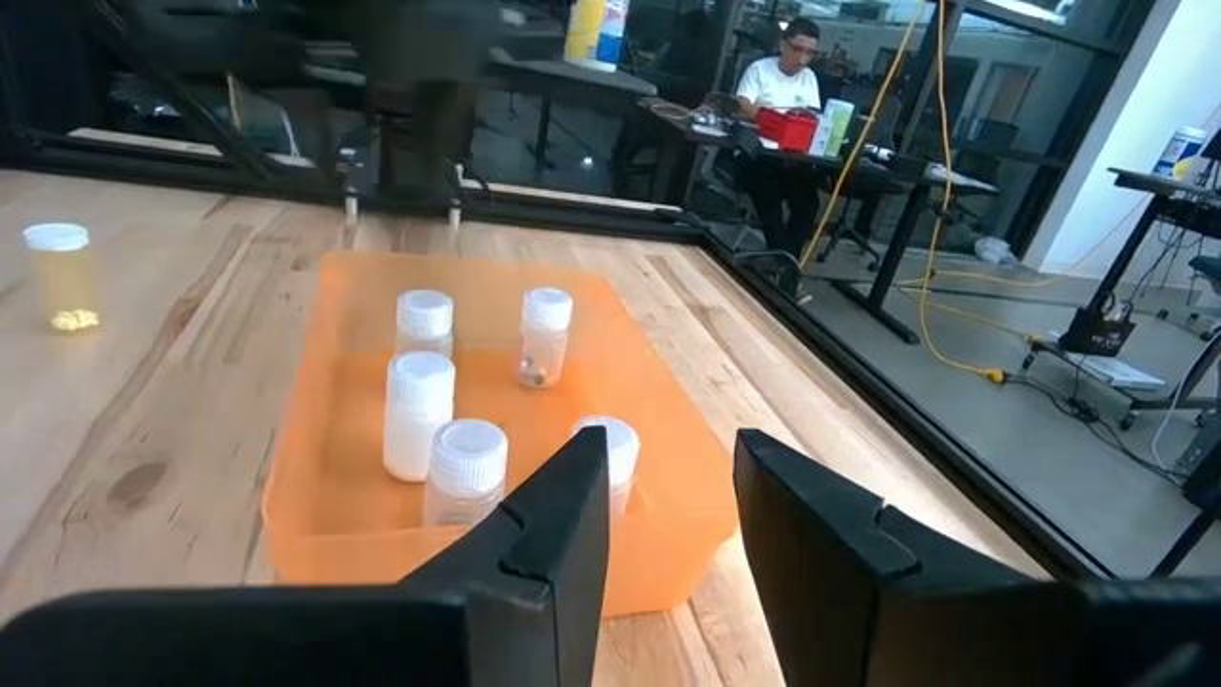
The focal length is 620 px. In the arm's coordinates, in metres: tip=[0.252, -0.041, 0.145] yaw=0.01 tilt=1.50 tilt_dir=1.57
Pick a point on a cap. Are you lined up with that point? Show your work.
Cap: pixel (468, 466)
Spot straight below the gripper: below the picture
Error right in the picture: about -0.056 m
Error up in the picture: about 0.115 m
Picture right, in the arm's axes = (cos(yaw), sin(yaw)) = (cos(0.01), sin(0.01)) = (1.000, 0.010)
Picture up, in the arm's axes = (-sin(yaw), cos(yaw)) = (-0.010, 1.000)
Move = error right * picture right + error up * picture up = -0.056 * (1.000, 0.010) + 0.115 * (-0.010, 1.000) = (-0.057, 0.114) m
Target = tip + move = (0.252, -0.041) + (-0.057, 0.114) = (0.195, 0.073) m
Length of the move = sqrt((-0.057)^2 + 0.114^2) = 0.127 m
Lined up (within 0.02 m)? 0.127 >= 0.02, so no
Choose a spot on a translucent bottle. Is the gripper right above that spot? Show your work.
Translucent bottle: pixel (544, 304)
Spot straight below the gripper: below the picture
Error right in the picture: about -0.045 m
Error up in the picture: about 0.283 m
Picture right, in the arm's axes = (cos(yaw), sin(yaw)) = (cos(0.01), sin(0.01)) = (1.000, 0.010)
Picture up, in the arm's axes = (-sin(yaw), cos(yaw)) = (-0.010, 1.000)
Move = error right * picture right + error up * picture up = -0.045 * (1.000, 0.010) + 0.283 * (-0.010, 1.000) = (-0.048, 0.283) m
Target = tip + move = (0.252, -0.041) + (-0.048, 0.283) = (0.204, 0.242) m
Length of the move = sqrt((-0.048)^2 + 0.283^2) = 0.287 m
Lined up (within 0.02 m)? 0.287 >= 0.02, so no
